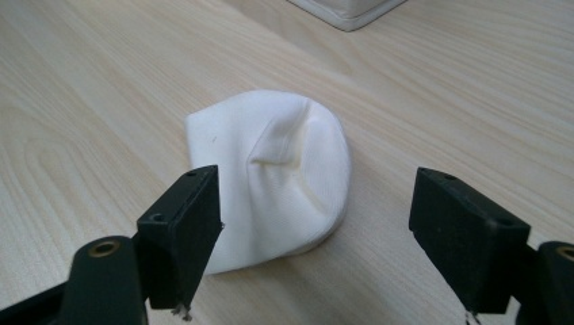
Query: What depth does the camera see point [479, 30] at?
Result: 215 millimetres
Query: What's the 3D distance point [460, 122] to point [318, 215]?
Result: 111 millimetres
Query: Tell me the distance from the camera to point [460, 122].
Result: 171 millimetres
